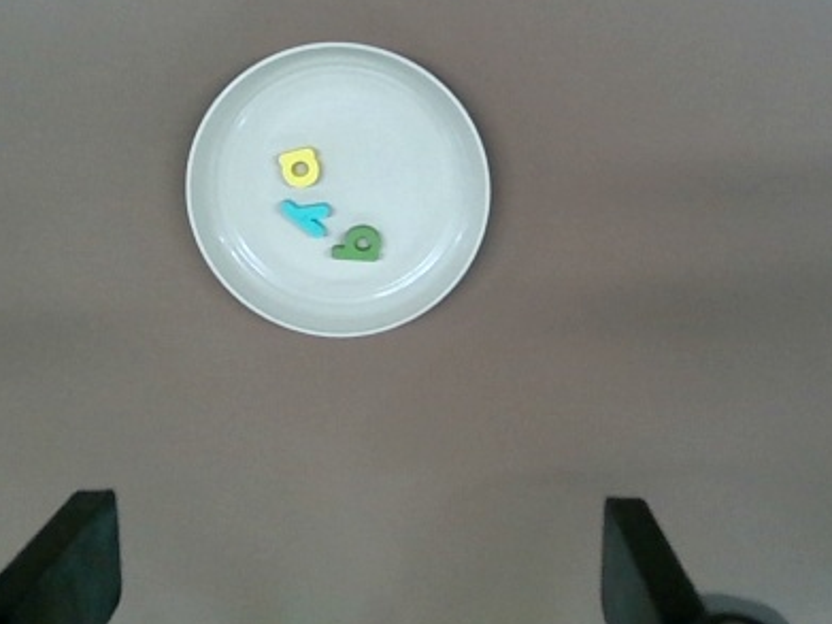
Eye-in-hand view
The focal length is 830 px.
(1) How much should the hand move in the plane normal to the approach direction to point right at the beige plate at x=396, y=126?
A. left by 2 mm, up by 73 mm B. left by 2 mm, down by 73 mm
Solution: A. left by 2 mm, up by 73 mm
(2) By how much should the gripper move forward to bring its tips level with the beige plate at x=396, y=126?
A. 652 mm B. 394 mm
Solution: B. 394 mm
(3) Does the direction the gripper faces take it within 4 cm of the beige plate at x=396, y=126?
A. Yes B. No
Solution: B. No
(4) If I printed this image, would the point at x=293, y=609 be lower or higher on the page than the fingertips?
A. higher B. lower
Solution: B. lower
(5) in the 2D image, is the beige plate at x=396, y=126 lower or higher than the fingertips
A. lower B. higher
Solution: B. higher
